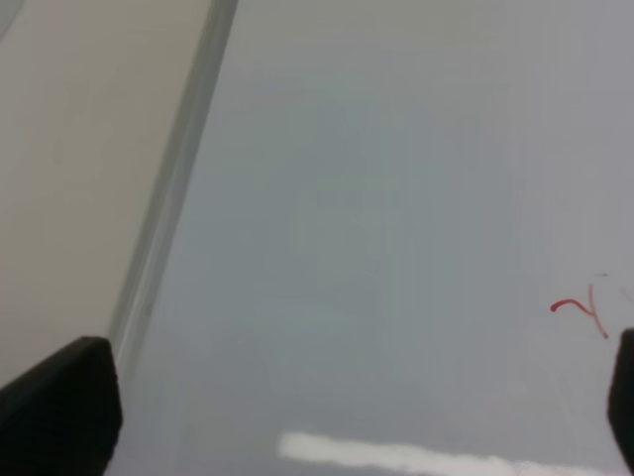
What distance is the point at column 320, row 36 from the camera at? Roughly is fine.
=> 22 in
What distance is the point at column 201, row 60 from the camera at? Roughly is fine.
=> 22 in
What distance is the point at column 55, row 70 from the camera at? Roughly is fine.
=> 21 in
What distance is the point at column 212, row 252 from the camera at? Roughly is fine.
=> 17 in
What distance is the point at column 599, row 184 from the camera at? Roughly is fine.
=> 19 in
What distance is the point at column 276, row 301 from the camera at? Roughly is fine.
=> 16 in
